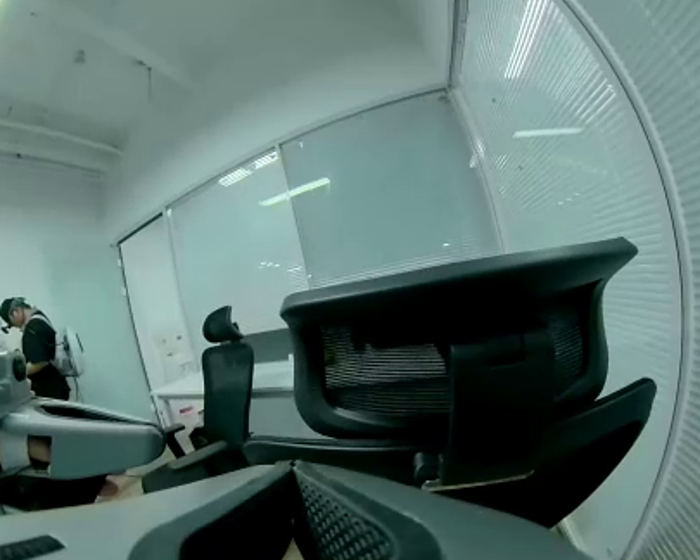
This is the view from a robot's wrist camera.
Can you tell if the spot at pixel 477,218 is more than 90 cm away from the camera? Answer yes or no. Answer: Yes.
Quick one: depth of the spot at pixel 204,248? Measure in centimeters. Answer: Around 206.0 cm.
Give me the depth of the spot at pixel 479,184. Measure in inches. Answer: Around 65.6 in.
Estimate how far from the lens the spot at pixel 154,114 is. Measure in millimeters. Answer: Around 2331 mm.
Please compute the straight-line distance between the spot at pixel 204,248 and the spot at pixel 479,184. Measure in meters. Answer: Around 2.136 m.
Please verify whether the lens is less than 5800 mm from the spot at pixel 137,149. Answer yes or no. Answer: Yes.
